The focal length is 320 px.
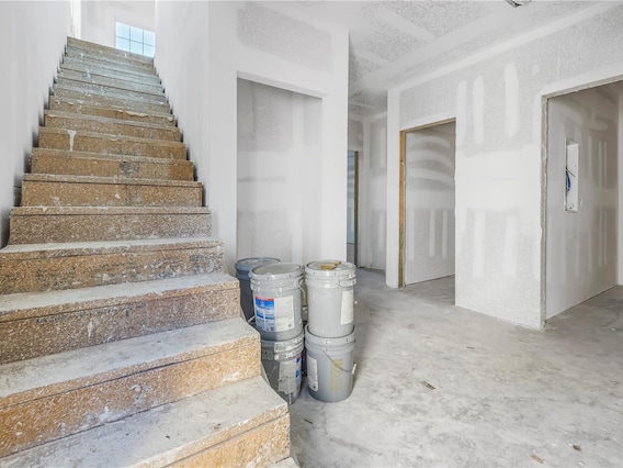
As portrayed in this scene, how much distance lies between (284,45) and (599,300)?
14.8 ft

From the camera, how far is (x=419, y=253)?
4.73 m

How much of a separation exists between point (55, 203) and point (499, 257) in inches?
142

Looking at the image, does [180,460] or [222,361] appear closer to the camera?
[180,460]

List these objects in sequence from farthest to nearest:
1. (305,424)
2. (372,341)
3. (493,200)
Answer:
1. (493,200)
2. (372,341)
3. (305,424)

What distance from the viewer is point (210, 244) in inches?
72.7

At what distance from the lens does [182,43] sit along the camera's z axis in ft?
9.98

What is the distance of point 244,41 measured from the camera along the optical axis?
8.04 ft

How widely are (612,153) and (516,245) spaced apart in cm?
267

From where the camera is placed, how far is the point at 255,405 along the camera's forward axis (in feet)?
3.97

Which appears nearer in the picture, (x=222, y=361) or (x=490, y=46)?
(x=222, y=361)

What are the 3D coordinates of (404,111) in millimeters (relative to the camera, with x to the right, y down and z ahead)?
(1212, -1589, 4141)

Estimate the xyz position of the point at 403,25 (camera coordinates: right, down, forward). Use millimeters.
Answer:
(828, -1869, 2865)

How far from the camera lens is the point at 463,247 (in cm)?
352

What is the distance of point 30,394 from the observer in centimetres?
105

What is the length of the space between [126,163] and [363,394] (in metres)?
2.22

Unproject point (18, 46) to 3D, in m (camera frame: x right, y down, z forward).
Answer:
(-1.62, -1.04, 1.87)

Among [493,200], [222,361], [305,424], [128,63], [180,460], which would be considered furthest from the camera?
[128,63]

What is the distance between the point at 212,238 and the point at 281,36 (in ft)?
5.88

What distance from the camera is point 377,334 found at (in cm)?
285

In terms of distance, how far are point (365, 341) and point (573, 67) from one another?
287 cm

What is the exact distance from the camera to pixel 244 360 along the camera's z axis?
1393mm

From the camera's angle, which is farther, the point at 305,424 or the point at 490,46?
the point at 490,46
